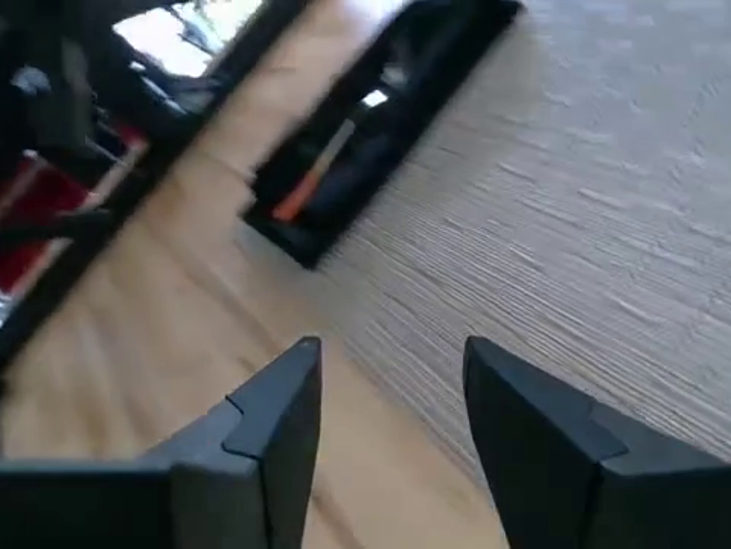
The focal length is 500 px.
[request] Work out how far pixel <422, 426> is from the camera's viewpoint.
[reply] Around 235 mm
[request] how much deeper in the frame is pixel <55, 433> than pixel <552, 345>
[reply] Around 209 mm
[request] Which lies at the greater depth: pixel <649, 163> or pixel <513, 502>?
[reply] Pixel <649, 163>
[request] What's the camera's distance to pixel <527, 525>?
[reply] Around 78 mm
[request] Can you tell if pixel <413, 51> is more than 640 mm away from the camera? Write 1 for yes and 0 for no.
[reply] 0
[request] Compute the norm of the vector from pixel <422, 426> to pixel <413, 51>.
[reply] Around 276 mm
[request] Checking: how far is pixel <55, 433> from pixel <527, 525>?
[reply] Around 471 mm
